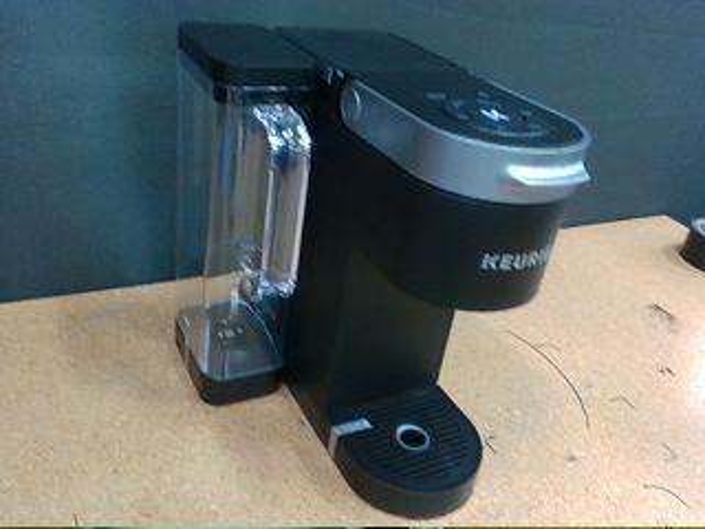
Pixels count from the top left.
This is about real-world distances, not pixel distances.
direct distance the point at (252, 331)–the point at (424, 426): 6.6 in
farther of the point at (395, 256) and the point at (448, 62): The point at (448, 62)
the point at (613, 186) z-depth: 40.7 in
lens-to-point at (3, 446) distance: 20.9 in
